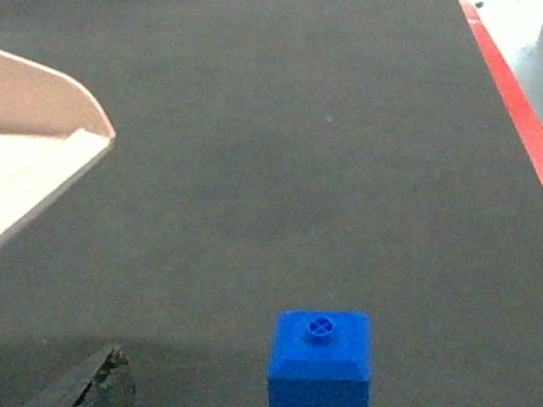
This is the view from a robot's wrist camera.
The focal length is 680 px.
How far ahead, along the approach direction, is the blue crate located at <322, 370> from the gripper fingers?
0.150 m.
Where does the blue crate located at <322, 370> sit, left or right, with respect to the gripper?
Pretty sure it's left.
